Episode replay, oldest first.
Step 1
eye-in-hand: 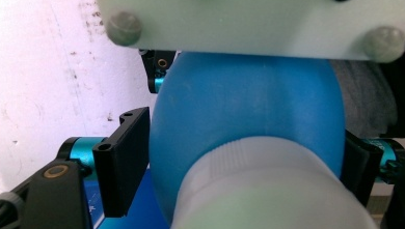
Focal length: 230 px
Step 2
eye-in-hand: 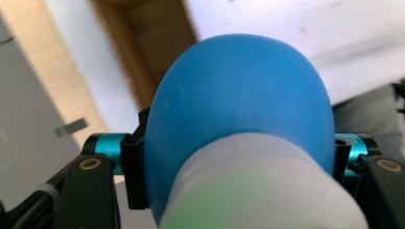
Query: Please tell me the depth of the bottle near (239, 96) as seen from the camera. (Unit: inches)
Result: I'd say 3 in.
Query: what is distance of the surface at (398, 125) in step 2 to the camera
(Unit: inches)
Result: That's 21 in.
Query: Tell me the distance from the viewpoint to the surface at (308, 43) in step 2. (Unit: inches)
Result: Approximately 16 in.
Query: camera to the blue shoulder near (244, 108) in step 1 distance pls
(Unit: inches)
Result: Somewhere near 3 in.
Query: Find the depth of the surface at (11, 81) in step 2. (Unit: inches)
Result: 45 in from the camera.
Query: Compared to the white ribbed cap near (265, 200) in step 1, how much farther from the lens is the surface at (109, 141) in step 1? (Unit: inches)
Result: Depth difference is 2 in.
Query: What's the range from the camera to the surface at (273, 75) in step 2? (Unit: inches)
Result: It's about 3 in away.
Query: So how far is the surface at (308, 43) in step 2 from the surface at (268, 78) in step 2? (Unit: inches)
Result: Approximately 15 in.
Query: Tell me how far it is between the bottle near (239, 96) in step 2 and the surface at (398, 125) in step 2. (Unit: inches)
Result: About 25 in apart.
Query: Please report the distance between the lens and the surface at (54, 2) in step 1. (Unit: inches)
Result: Roughly 11 in from the viewpoint.
